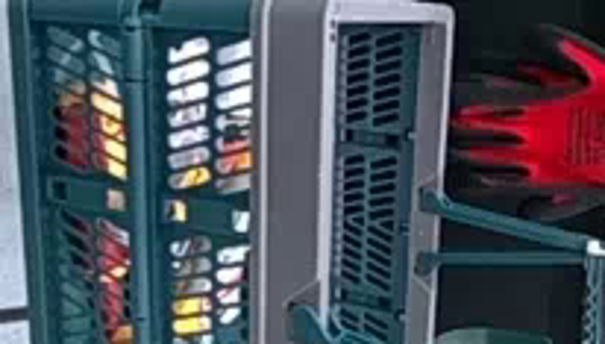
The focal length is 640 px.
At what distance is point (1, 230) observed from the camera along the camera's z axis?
1105 mm

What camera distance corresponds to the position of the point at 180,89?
26.8cm

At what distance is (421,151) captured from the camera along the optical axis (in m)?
0.415

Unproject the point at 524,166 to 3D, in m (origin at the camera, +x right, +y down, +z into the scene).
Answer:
(0.157, -0.004, 0.433)

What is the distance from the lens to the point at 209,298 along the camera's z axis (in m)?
0.284

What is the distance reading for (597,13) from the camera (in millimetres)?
496

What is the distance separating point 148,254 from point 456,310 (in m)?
0.409

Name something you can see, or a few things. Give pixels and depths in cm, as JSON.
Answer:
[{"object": "teal basket", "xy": [192, 230], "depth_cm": 27.7}]

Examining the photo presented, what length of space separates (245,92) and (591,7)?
0.371 m

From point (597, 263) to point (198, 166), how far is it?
0.240 meters

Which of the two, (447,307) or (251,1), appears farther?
(447,307)

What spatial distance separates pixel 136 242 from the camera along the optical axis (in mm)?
281

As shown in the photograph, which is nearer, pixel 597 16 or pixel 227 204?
pixel 227 204

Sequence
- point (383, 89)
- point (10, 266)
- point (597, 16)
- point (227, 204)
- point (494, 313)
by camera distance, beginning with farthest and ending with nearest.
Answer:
point (10, 266) > point (494, 313) > point (597, 16) > point (383, 89) > point (227, 204)

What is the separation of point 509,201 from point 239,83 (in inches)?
13.18

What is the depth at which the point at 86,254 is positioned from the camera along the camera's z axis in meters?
0.313

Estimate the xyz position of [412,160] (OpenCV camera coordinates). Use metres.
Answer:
(0.074, -0.008, 0.420)

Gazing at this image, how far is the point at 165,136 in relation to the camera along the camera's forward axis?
0.273m
